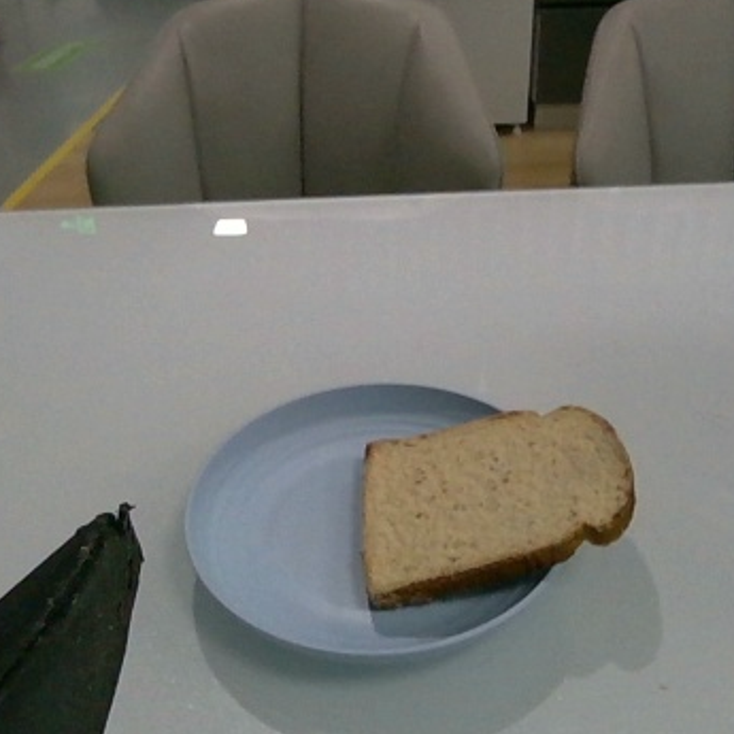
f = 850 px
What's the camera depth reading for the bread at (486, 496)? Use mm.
around 420 mm

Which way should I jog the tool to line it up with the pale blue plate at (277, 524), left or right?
left

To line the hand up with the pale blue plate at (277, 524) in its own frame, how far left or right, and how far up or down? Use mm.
62 mm left, 249 mm down

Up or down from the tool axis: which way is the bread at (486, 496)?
down

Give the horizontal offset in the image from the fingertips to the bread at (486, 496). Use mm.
45 mm right

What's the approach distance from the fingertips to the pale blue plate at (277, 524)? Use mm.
around 259 mm

